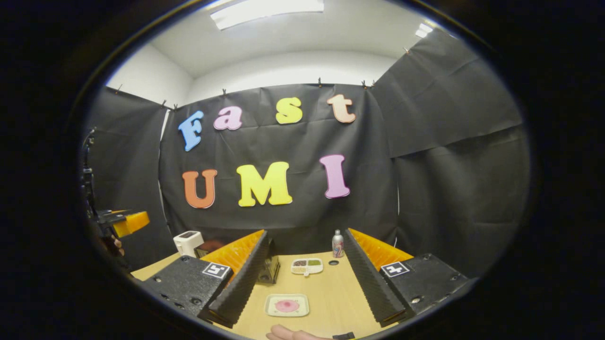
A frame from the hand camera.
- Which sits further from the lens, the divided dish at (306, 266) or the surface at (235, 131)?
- the surface at (235, 131)
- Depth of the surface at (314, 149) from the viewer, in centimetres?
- 93.4 centimetres
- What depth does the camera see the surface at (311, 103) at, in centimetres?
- 97.6 centimetres
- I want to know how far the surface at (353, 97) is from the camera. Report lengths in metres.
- 0.981 metres
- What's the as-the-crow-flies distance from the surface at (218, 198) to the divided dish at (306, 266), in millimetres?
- 715 millimetres
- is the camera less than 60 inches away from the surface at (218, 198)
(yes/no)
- yes
